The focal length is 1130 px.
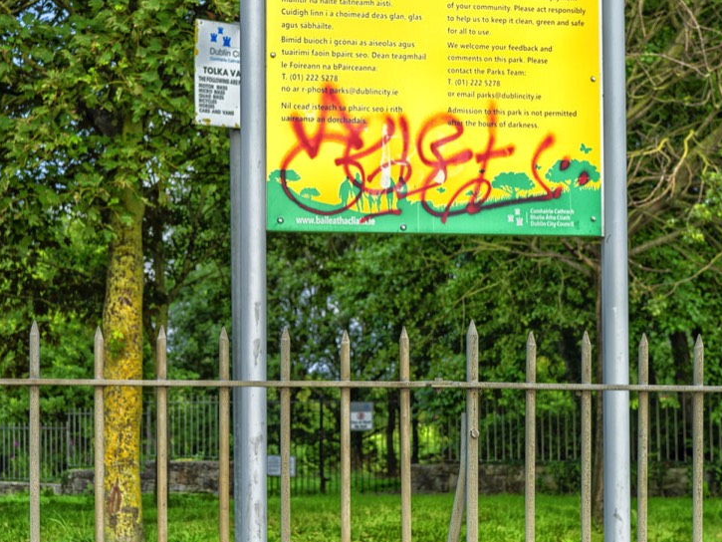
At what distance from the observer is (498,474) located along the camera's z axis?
19.7 m

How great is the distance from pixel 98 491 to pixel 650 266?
42.4 ft

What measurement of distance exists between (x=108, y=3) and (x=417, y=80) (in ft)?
20.3

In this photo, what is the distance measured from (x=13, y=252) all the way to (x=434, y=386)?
11.5 meters

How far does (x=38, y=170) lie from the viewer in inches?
472

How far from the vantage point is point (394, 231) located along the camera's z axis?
17.2ft

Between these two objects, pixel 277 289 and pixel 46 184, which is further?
pixel 277 289

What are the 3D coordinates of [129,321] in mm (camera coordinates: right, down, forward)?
(-2376, 518, 11562)

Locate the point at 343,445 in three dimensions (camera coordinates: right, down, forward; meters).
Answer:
(-0.07, 0.72, 4.68)

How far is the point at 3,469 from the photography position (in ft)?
81.9

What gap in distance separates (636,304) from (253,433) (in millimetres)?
13228

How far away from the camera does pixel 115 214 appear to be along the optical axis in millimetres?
11701

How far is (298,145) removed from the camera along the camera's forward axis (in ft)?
16.8

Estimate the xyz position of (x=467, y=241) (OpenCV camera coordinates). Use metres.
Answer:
(1.45, -0.40, 15.56)

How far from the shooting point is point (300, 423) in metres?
25.2

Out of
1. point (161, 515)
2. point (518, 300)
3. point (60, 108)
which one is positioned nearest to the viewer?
point (161, 515)

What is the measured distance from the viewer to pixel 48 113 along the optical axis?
9.83 m

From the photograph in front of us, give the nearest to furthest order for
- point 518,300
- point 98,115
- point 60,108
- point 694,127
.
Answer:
point 60,108 → point 98,115 → point 694,127 → point 518,300

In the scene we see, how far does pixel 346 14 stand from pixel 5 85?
23.3 feet

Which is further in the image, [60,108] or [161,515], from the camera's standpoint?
[60,108]

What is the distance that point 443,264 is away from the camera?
57.3ft

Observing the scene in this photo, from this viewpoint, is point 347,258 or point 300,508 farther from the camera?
point 347,258

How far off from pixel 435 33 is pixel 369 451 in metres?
20.6
